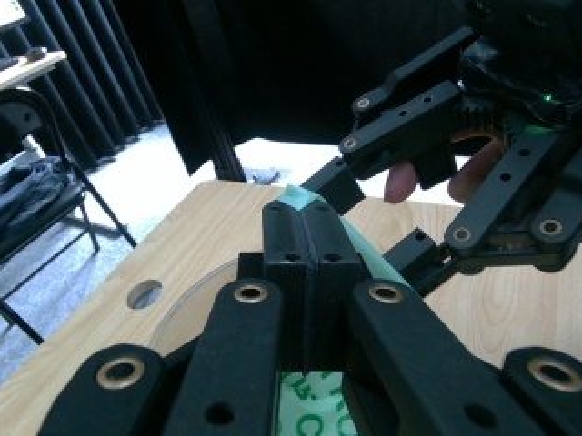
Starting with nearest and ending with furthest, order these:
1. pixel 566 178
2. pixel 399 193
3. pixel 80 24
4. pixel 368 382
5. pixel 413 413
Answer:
pixel 413 413, pixel 368 382, pixel 566 178, pixel 399 193, pixel 80 24

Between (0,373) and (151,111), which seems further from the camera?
(151,111)

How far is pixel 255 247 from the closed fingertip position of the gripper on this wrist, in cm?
41.6

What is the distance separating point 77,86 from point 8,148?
118.7 centimetres

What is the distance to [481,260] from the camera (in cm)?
12.9

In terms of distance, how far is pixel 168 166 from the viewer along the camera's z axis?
2066 millimetres

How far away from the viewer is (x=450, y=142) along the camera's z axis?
6.87 inches

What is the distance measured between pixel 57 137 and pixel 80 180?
16.2cm

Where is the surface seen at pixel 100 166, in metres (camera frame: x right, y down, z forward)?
(-1.137, -0.311, 2.269)

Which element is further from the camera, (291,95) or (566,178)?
(291,95)

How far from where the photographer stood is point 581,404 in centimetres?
5.4

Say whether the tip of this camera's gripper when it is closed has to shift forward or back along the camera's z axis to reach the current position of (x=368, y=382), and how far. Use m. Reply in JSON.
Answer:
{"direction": "back", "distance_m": 0.037}

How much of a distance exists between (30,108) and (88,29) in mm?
1315

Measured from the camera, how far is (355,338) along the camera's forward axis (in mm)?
79

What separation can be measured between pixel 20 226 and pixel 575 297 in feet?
3.974

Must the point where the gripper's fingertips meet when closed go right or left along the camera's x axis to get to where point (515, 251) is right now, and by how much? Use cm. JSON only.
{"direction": "right", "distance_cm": 6.8}

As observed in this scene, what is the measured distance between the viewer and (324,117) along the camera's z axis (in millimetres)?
1483

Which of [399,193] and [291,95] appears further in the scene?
[291,95]

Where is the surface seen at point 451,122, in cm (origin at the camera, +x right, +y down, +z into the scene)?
(6.5, -3.9, 16.5)

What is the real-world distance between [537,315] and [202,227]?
420mm

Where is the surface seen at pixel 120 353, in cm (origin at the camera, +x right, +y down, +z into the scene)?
(-2.6, 2.1, 5.8)

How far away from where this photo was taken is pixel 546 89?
0.138 metres

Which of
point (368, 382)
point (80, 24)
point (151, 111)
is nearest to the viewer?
point (368, 382)

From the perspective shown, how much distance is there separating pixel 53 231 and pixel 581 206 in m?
2.100

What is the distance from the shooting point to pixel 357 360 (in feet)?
0.264

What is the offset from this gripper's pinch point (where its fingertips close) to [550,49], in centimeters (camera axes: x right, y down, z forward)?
(8.6, -6.4, 2.5)

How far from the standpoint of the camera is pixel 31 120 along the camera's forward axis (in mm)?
1008
